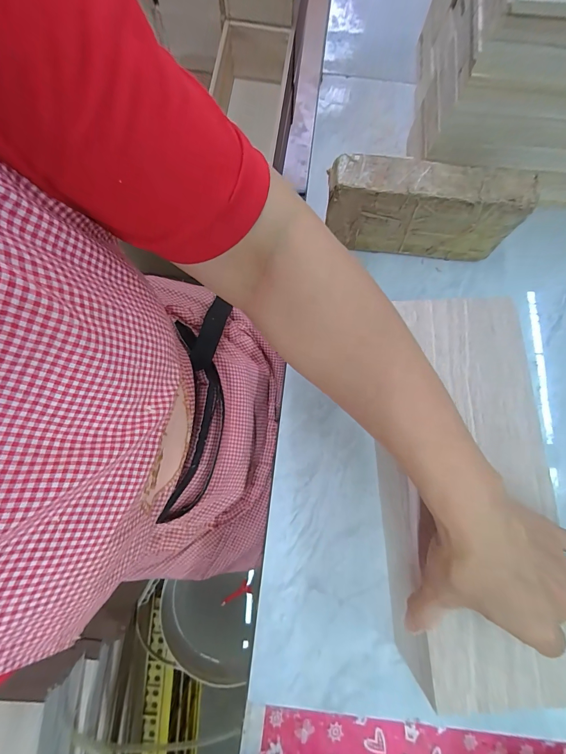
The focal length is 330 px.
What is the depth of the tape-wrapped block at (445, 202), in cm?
38.2
